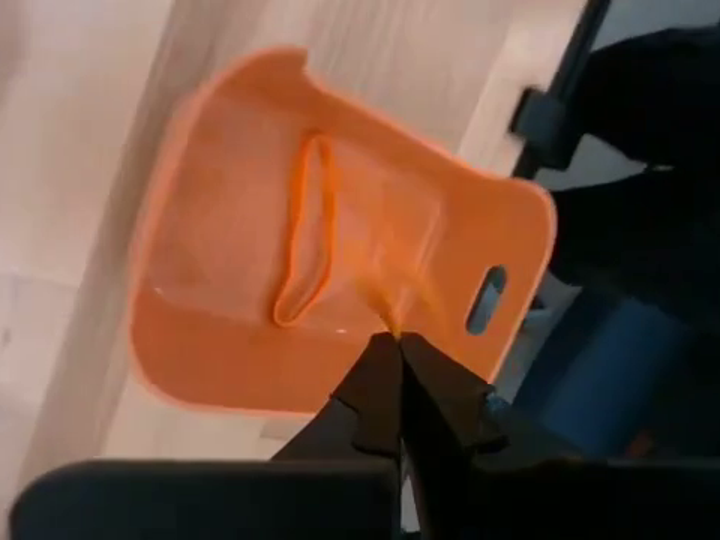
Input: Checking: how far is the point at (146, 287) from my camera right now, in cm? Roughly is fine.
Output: approx. 17 centimeters
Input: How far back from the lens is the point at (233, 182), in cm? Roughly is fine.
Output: approx. 18 centimeters
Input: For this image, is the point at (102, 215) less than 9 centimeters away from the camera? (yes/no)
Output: no
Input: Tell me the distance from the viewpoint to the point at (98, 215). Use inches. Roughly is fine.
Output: approx. 6 inches
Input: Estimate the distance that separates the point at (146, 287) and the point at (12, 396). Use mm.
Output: approx. 60 millimeters
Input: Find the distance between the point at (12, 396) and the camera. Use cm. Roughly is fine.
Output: approx. 17 centimeters
